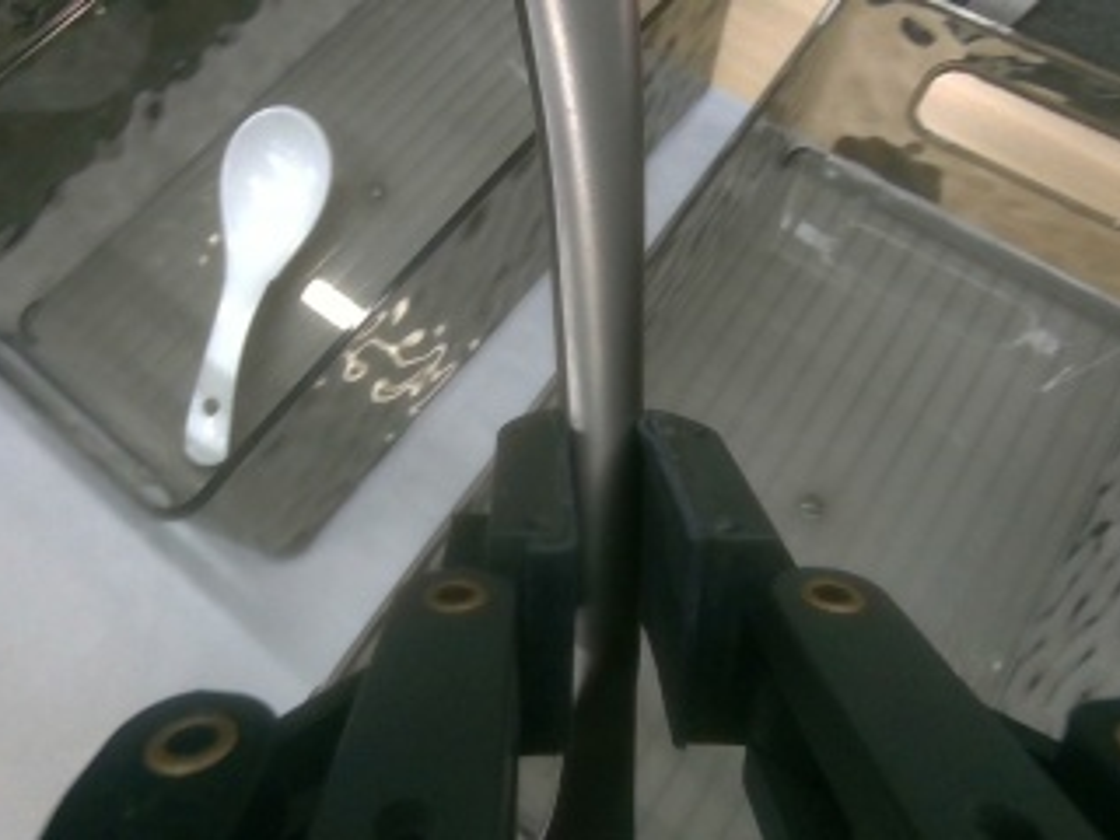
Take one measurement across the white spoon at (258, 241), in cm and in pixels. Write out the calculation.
True size ~ 13.5 cm
Endpoints: (203, 465), (292, 108)
Size in the image = sqrt((292 - 203)**2 + (465 - 108)**2) = 368 px
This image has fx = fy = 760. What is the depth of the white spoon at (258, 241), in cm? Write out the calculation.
Depth = focal length * true size / size in the image = 760 * 13.5 / 368 = 27.9 cm
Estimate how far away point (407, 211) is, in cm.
29.8
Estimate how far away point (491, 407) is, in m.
0.270
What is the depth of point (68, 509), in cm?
26.5
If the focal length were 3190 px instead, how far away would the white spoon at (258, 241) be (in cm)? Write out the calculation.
Depth = focal length * true size / size in the image = 3190 * 13.5 / 368 = 117.0 cm
